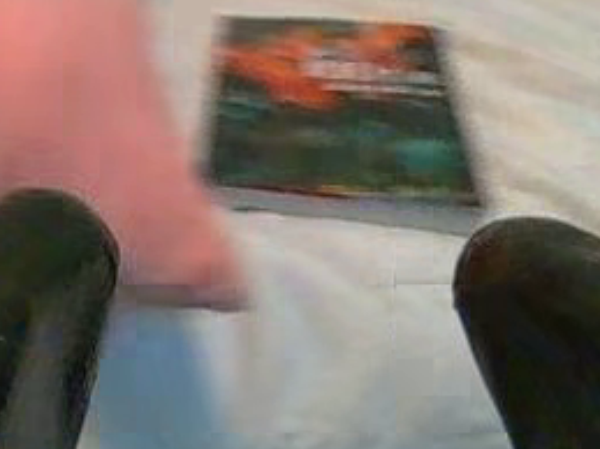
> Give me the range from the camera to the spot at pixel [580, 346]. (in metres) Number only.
0.082
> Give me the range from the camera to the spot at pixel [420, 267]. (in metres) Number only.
0.434
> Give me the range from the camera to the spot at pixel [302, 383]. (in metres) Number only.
0.400
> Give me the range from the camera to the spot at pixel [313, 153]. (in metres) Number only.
0.475
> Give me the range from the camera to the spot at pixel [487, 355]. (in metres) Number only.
0.104
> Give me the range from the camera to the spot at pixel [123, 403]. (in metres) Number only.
0.377
